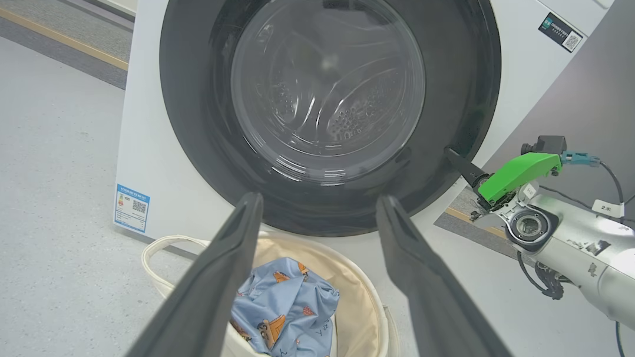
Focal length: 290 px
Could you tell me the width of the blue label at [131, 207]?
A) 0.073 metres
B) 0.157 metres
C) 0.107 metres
A) 0.073 metres
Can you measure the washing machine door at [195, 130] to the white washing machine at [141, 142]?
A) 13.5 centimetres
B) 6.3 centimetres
A) 13.5 centimetres
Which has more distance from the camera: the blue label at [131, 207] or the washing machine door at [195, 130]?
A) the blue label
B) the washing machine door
A) the blue label
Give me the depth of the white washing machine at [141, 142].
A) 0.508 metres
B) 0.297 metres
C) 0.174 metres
A) 0.508 metres
